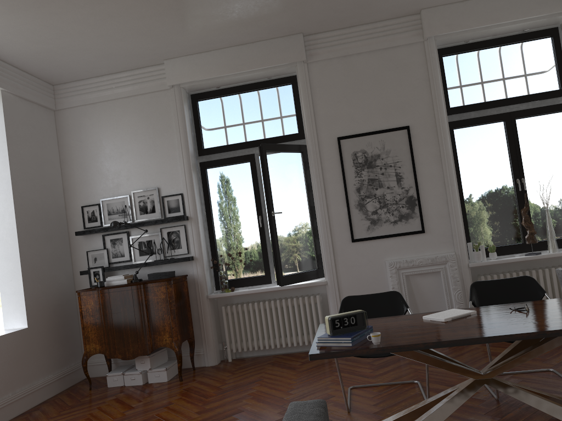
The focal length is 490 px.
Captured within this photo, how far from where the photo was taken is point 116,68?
6.36 m

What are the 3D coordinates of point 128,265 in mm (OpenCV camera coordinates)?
(-1965, 567, 6277)

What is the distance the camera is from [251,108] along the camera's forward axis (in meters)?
6.55

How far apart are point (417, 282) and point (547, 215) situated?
1.71 m

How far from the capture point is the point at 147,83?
21.0 ft

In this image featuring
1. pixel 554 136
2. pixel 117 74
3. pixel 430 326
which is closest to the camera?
pixel 430 326

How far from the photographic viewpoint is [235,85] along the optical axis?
657cm

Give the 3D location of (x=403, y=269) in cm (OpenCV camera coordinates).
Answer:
(148, 59, 589)

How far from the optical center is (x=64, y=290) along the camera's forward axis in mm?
6330

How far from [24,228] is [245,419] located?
139 inches

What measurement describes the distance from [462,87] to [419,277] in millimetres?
2455

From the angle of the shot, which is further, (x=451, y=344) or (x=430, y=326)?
(x=430, y=326)

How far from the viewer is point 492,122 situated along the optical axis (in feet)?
19.9

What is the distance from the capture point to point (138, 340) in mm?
5684

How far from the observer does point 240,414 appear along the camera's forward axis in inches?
169

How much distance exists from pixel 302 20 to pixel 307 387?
13.4ft

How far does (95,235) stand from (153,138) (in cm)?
152

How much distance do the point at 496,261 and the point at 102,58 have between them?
536cm

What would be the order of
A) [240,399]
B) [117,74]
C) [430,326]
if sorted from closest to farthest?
[430,326] → [240,399] → [117,74]

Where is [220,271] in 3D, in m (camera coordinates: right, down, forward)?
(-0.79, 0.65, 6.37)

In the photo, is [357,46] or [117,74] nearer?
[357,46]

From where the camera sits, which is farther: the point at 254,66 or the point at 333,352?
the point at 254,66

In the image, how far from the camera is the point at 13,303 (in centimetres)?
559
